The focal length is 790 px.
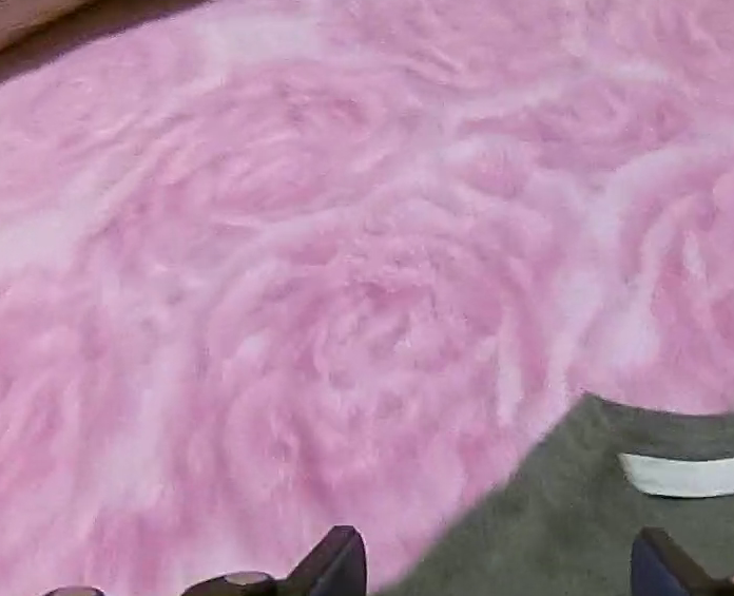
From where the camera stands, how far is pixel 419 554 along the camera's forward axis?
176 mm

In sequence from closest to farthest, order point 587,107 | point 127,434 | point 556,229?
point 127,434
point 556,229
point 587,107

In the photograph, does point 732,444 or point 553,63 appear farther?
point 553,63

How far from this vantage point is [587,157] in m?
0.256

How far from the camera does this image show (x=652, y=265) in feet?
0.731

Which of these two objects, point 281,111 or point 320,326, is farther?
point 281,111

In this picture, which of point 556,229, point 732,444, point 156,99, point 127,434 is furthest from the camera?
point 156,99

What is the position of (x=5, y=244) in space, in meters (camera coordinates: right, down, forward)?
(-0.133, -0.022, 0.270)

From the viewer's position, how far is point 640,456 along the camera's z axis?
7.04 inches

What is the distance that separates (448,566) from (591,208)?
12.5 cm

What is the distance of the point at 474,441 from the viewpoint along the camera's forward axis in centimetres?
19.4

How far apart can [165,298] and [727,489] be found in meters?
0.169

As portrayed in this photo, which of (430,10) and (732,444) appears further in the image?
(430,10)

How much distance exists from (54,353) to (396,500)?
0.388 feet

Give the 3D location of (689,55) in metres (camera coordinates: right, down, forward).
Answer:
(0.125, -0.101, 0.290)

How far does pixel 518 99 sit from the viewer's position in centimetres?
27.9

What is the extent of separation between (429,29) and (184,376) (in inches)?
7.14

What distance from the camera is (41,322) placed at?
0.794 feet

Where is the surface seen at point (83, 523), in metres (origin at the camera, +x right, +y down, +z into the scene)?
(-0.077, 0.057, 0.195)

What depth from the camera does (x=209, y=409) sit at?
21.1 centimetres

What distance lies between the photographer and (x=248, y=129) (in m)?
0.286

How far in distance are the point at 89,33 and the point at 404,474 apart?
11.17 inches

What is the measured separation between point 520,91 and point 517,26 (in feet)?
0.154
